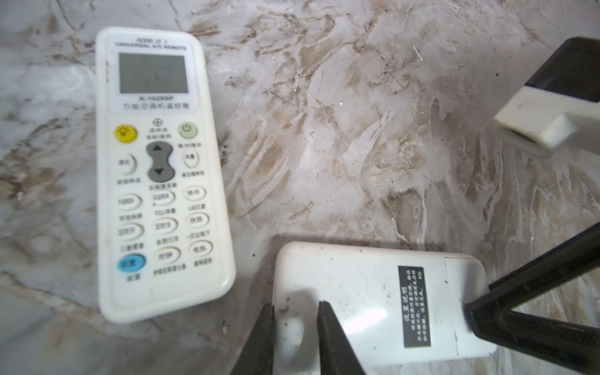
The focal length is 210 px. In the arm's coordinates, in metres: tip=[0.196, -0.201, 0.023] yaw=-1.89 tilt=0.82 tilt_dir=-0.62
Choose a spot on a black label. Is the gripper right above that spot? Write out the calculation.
Black label: pixel (413, 292)
Spot straight below the gripper: (293, 318)
Offset right in the picture ≈ 0.067 m
Offset up in the picture ≈ 0.007 m
Picture right, in the arm's axes = (cos(yaw), sin(yaw)) = (cos(-1.89), sin(-1.89)) = (-0.314, -0.949)
Picture up, in the arm's axes = (-sin(yaw), cos(yaw)) = (0.949, -0.314)
Move = offset right × picture right + offset up × picture up = 0.067 × (-0.314, -0.949) + 0.007 × (0.949, -0.314) = (-0.014, -0.066) m
Target = tip + move = (0.196, -0.201) + (-0.014, -0.066) = (0.182, -0.267) m
Length of the move = √((-0.014)² + (-0.066)²) = 0.067 m
Lined up (within 0.02 m)? 0.067 ≥ 0.02, so no
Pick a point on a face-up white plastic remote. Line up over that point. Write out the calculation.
Face-up white plastic remote: pixel (165, 250)
Spot straight below the gripper: (293, 318)
Offset right in the picture ≈ -0.054 m
Offset up in the picture ≈ 0.027 m
Picture right, in the arm's axes = (cos(yaw), sin(yaw)) = (cos(-1.89), sin(-1.89)) = (-0.314, -0.949)
Picture up, in the arm's axes = (-sin(yaw), cos(yaw)) = (0.949, -0.314)
Move = offset right × picture right + offset up × picture up = -0.054 × (-0.314, -0.949) + 0.027 × (0.949, -0.314) = (0.043, 0.043) m
Target = tip + move = (0.196, -0.201) + (0.043, 0.043) = (0.239, -0.158) m
Length of the move = √(0.043² + 0.043²) = 0.061 m
Lined up already (within 0.02 m)? 0.061 ≥ 0.02, so no
